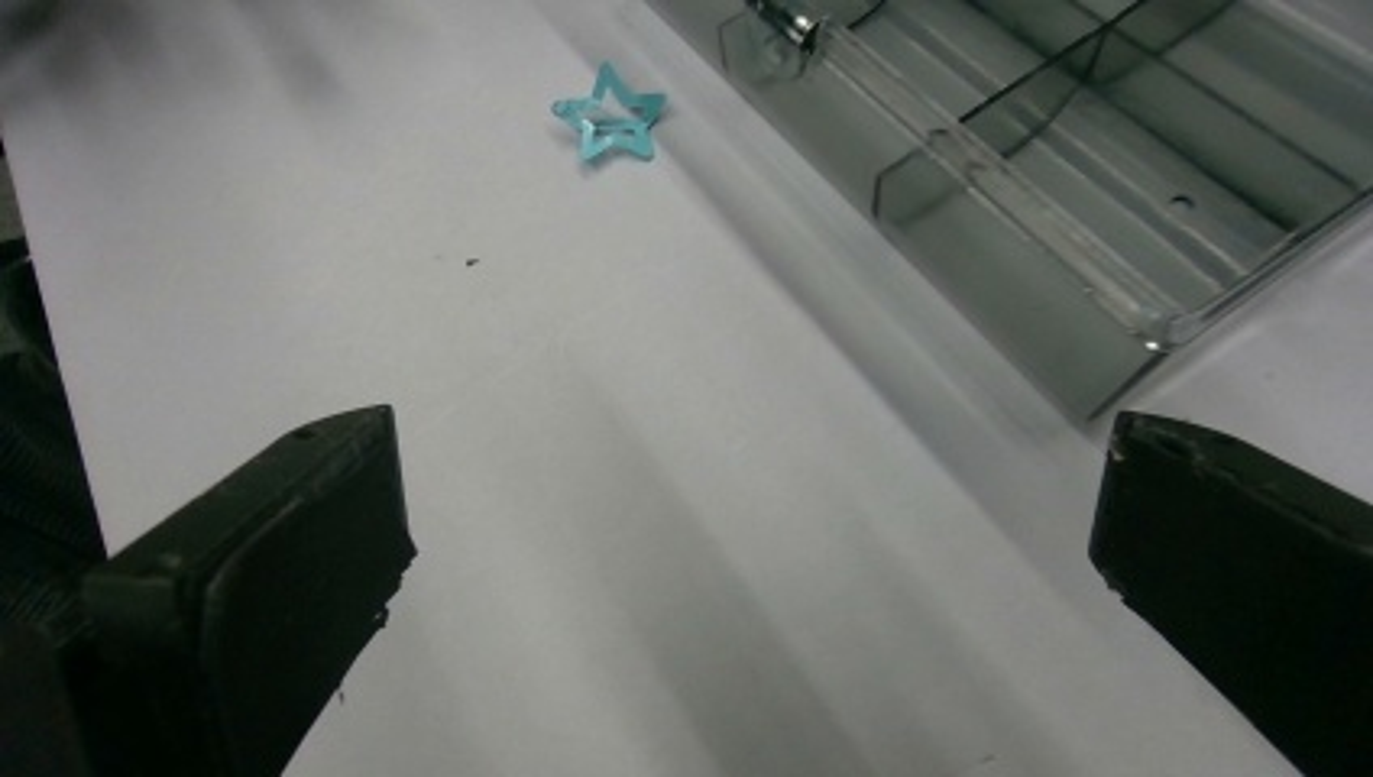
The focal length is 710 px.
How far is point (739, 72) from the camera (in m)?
0.18
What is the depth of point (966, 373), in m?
0.15
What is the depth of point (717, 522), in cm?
14.7
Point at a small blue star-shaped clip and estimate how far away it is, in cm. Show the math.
Pixel: (613, 131)
Edges: (580, 151), (646, 94)
Size in the image = sqrt((646 - 580)**2 + (151 - 94)**2) = 87 px
Real size ~ 2.4 cm
Distance = focal length * real size / size in the image = 710 * 2.4 / 87 = 19.6 cm
